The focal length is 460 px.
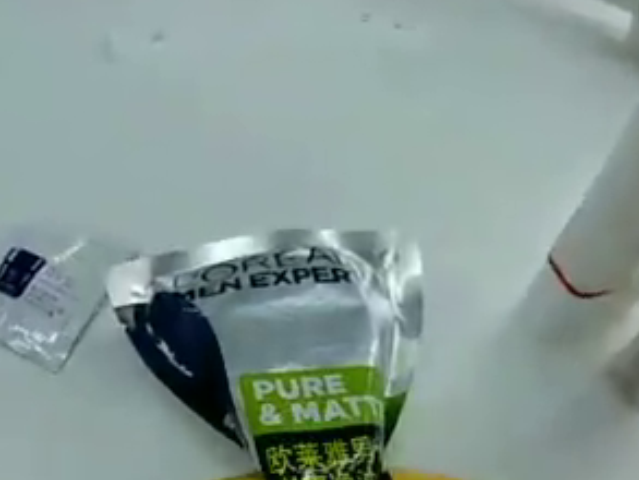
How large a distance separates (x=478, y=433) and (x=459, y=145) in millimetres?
185

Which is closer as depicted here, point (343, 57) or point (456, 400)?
point (456, 400)

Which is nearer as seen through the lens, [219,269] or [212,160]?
[219,269]

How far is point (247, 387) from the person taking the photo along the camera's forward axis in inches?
4.39

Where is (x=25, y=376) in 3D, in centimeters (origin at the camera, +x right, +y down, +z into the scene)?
(-10.6, 4.7, 13.5)

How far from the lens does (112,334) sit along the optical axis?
0.153 metres

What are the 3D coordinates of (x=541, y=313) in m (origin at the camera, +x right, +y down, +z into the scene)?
(0.094, 0.029, 0.177)

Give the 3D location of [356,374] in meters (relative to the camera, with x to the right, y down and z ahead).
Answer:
(0.010, 0.035, 0.116)

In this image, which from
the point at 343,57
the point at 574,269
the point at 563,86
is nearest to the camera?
the point at 574,269

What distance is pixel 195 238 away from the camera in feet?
0.627

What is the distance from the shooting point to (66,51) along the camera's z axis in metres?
0.312

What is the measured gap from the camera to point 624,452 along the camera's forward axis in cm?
14.5

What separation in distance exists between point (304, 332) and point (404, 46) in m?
0.338

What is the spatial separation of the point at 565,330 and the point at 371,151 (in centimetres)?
14.0

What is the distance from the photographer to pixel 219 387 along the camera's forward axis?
0.118 m

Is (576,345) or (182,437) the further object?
(576,345)

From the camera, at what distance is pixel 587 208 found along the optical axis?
14.6cm

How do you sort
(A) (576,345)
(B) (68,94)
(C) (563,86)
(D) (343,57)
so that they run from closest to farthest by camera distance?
(A) (576,345) → (B) (68,94) → (D) (343,57) → (C) (563,86)

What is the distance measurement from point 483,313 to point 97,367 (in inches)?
6.07

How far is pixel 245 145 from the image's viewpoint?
0.795 feet

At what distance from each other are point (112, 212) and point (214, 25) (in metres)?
0.245

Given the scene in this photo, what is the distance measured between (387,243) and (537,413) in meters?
0.089

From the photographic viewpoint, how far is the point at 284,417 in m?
0.106
